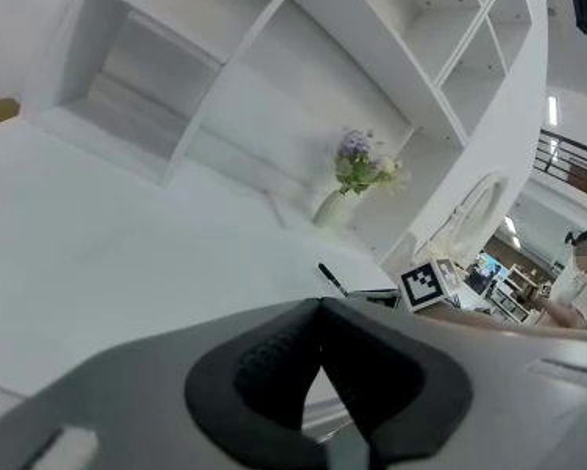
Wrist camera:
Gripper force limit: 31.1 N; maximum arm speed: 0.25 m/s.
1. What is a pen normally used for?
Writing or drawing.
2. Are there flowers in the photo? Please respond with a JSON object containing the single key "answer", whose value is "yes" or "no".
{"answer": "yes"}
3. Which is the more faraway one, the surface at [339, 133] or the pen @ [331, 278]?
The surface at [339, 133]
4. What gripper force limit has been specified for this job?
The specified gripper force limit is 31.1 N.
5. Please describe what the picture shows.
The picture shows a tilted view past a dark gripper of a white desk with shelves above it, a vase of flowers, a black pen and a cube bearing a black-and-white marker, with an indoor workspace in the background.
